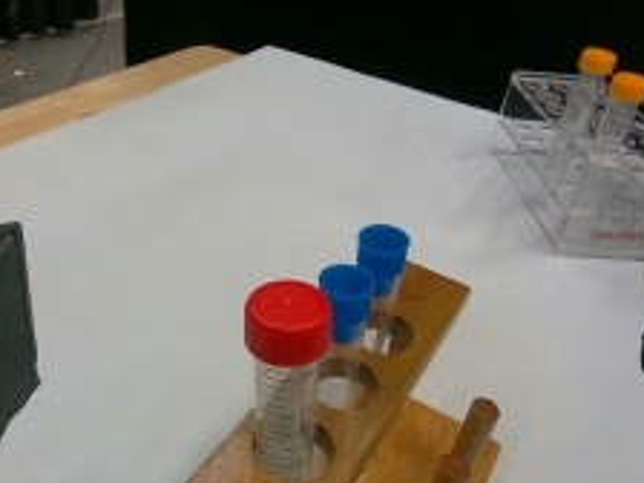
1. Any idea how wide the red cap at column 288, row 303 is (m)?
Best guess: 0.020 m.
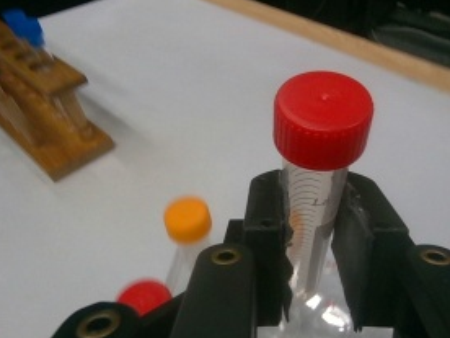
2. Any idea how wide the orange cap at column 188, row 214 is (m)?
Best guess: 0.020 m.
